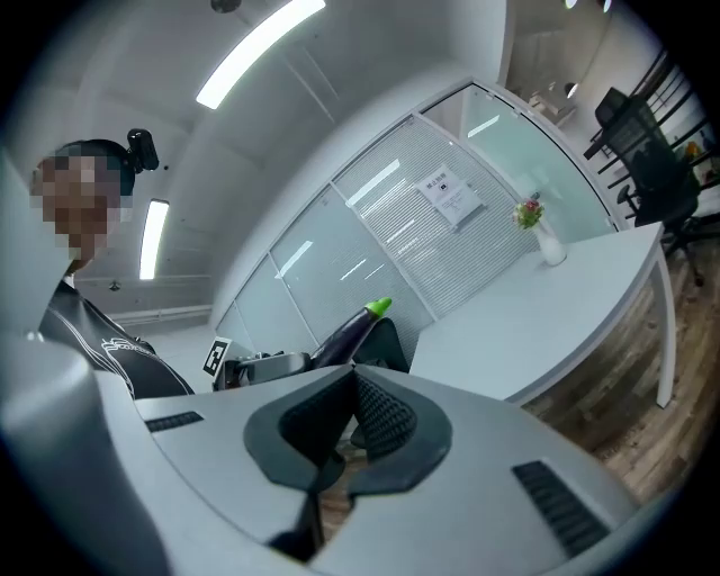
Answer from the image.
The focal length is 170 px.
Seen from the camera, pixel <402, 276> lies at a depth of 54.5 in.
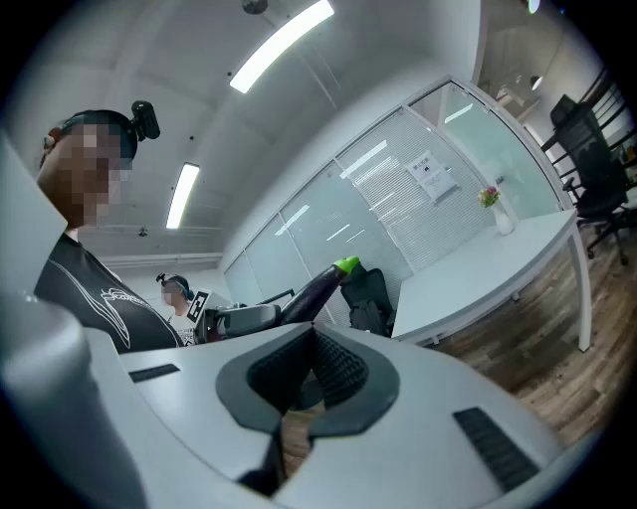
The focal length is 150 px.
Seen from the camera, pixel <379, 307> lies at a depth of 53.7 in.
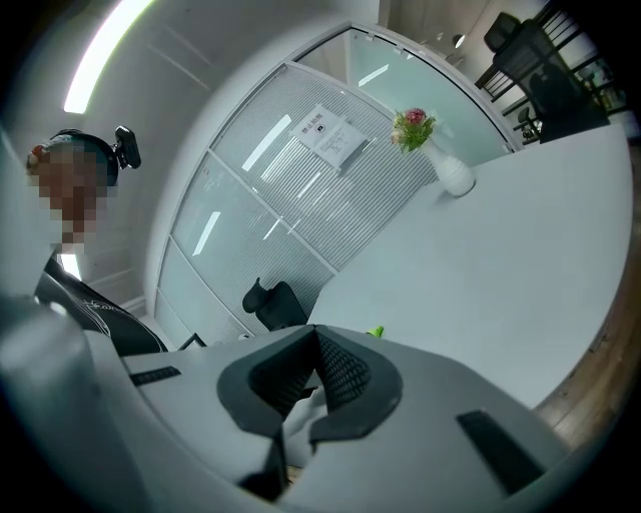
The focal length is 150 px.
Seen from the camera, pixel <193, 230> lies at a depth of 51.8 in.
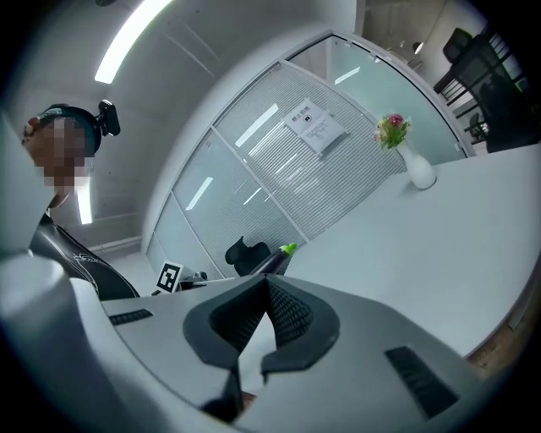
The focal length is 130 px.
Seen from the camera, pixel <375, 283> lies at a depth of 9.7 in.
